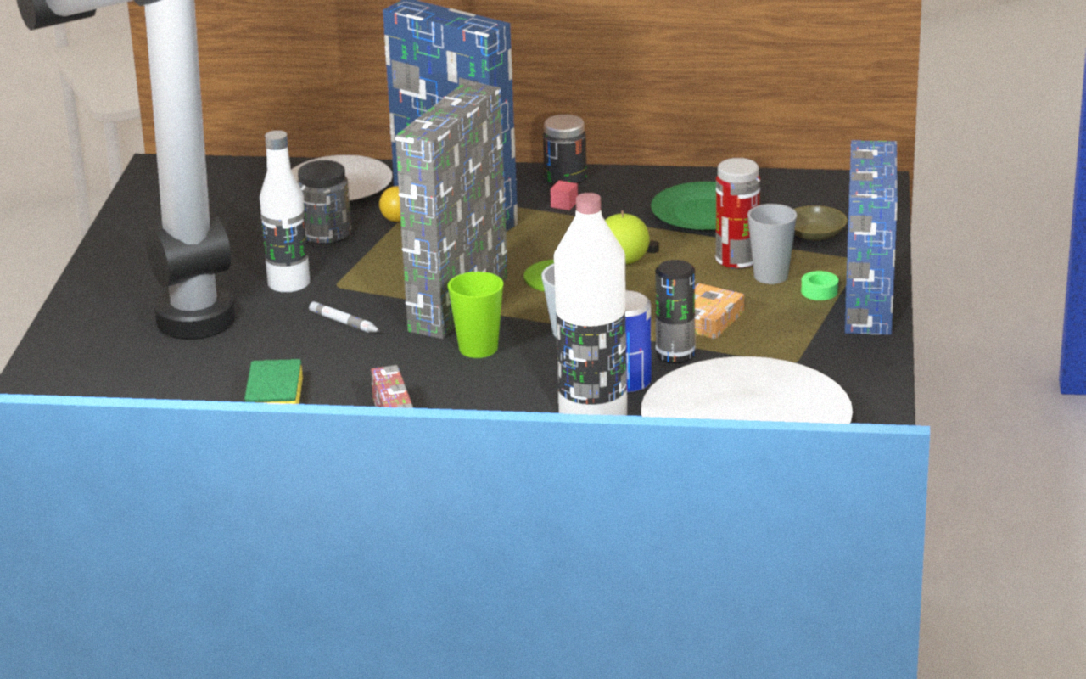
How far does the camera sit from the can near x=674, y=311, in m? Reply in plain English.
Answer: The can near x=674, y=311 has a depth from the camera of 3.33 m.
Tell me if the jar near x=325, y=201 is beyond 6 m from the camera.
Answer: No
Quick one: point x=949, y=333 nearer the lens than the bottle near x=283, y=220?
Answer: No
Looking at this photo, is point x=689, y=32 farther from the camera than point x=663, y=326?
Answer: Yes
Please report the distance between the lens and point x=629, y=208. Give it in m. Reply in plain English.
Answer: The image puts point x=629, y=208 at a depth of 3.79 m.
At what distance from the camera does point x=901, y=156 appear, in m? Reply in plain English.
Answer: The camera is separated from point x=901, y=156 by 3.96 m.
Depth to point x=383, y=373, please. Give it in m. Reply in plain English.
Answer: Point x=383, y=373 lies at roughly 3.28 m from the camera.
